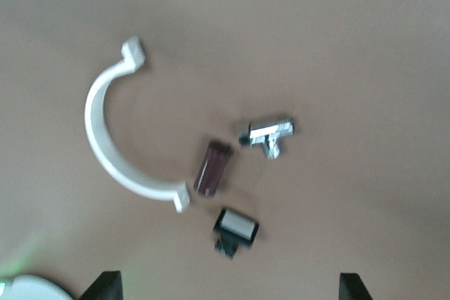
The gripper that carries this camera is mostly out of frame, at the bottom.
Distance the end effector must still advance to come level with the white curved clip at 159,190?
around 27.9 cm
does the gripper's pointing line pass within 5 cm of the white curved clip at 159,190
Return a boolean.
false
